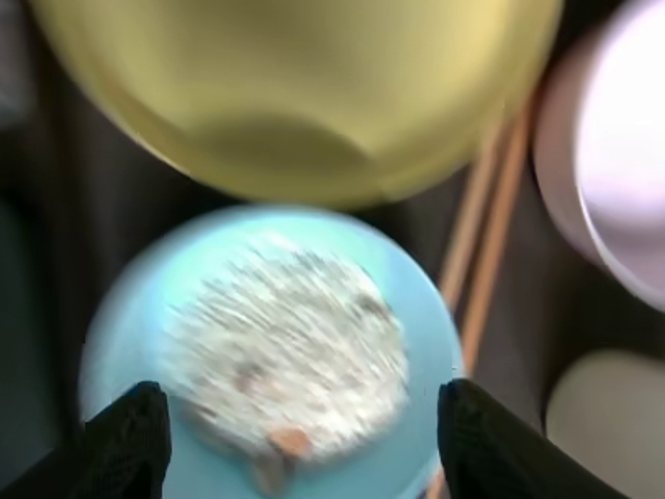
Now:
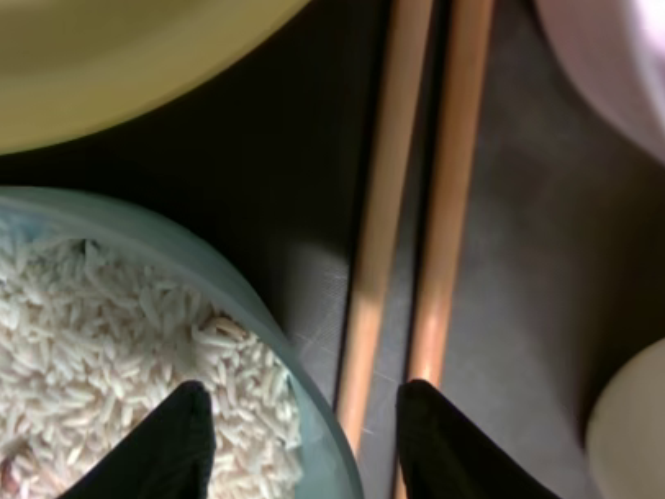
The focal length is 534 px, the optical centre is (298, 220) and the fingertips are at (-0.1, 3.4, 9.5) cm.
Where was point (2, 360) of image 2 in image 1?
[253, 317]
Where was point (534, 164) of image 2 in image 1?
[526, 249]
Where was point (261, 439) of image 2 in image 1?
[391, 375]
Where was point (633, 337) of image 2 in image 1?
[572, 352]
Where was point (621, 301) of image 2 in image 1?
[566, 330]
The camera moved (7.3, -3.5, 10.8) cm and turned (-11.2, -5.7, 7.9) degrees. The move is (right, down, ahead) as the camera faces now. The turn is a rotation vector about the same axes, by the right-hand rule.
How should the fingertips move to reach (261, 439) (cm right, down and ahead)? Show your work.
Same point in image 1: (391, 375)
Lens distortion: small
Without the rotation = (391, 375) rotated by (11.2, 5.7, -7.9) degrees = (456, 252)
Disparity in x = 456 - 261 = 195 px
Pixels from centre = 456 - 298 = 158 px
Depth = (focal length * move right - pixels from centre * move ahead) / disparity = (534 * 7.3 - 158 * 10.8) / 195 = (3898.2 - 1706.4) / 195 = 2191.8 / 195 = 11.2 cm
Right of the camera = (x - centre x) * depth / focal length = (261 - 298) * 11.2 / 534 = -0.8 cm
Down from the camera = (y - centre y) * depth / focal length = (439 - 220) * 11.2 / 534 = 4.6 cm
Offset = (right, down, depth) - fingertips = (-0.8, 4.6, 11.2) - (-0.1, 3.4, 9.5) = (-0.7, 1.2, 1.7) cm
Between the fingers? no
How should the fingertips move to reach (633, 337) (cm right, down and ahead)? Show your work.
Same point in image 1: (572, 352)
Lens distortion: small
Without the rotation = (572, 352) rotated by (11.2, 5.7, -7.9) degrees = (645, 206)
Disparity in y = 206 - 337 = -131 px
Pixels from centre = 206 - 220 = -14 px
Depth = (focal length * move down - pixels from centre * move ahead) / disparity = (534 * (-3.5) - (-14) * 10.8) / (-131) = (-1869 - (-151.2)) / (-131) = -1717.8 / (-131) = 13.1 cm
Right of the camera = (x - centre x) * depth / focal length = (633 - 298) * 13.1 / 534 = 8.2 cm
Down from the camera = (y - centre y) * depth / focal length = (337 - 220) * 13.1 / 534 = 2.9 cm
Offset = (right, down, depth) - fingertips = (8.2, 2.9, 13.1) - (-0.1, 3.4, 9.5) = (8.3, -0.5, 3.6) cm
Between the fingers? no
